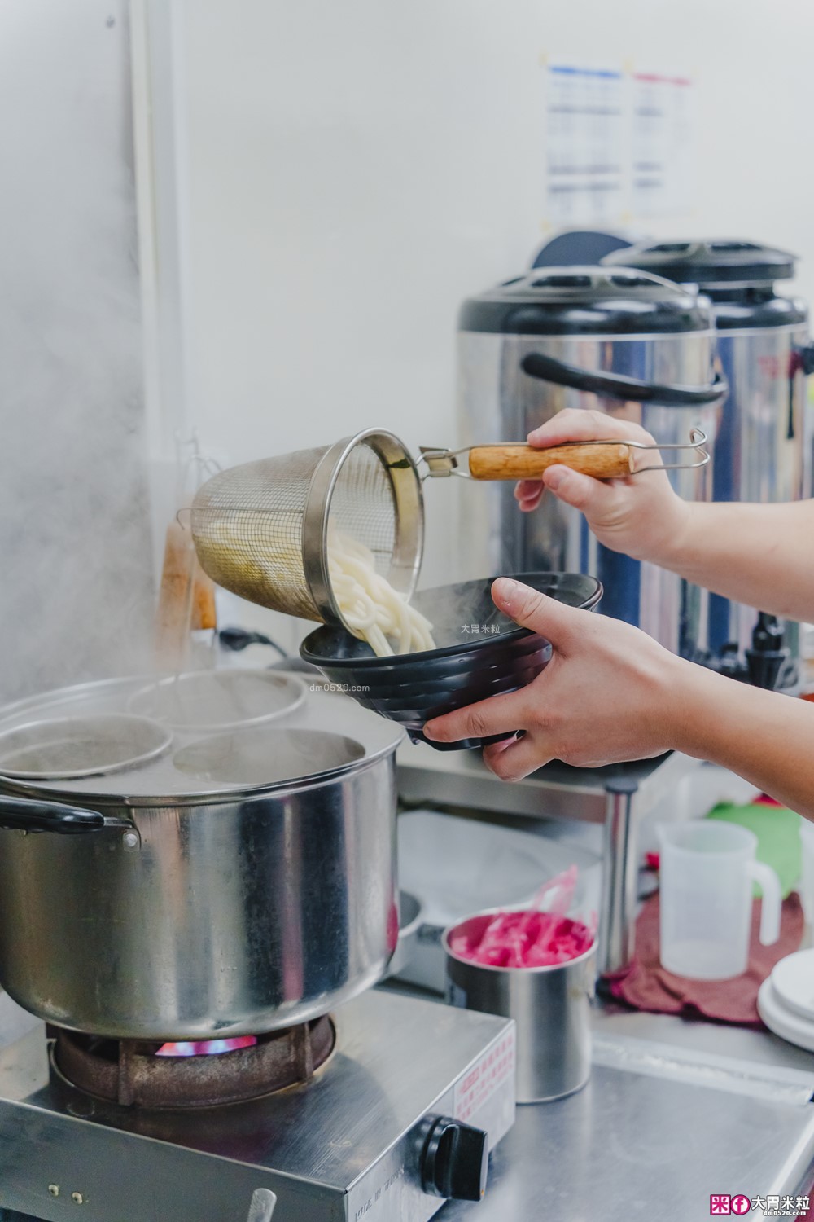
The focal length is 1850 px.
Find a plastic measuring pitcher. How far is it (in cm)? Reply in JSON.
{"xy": [711, 898], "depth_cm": 176.5}
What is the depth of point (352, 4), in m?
1.883
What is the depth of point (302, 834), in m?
1.299
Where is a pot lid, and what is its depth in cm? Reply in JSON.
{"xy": [584, 303], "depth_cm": 174.7}
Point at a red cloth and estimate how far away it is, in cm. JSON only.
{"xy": [703, 994], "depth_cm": 172.2}
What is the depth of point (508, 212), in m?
2.277
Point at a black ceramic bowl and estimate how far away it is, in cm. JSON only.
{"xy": [457, 654], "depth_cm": 126.0}
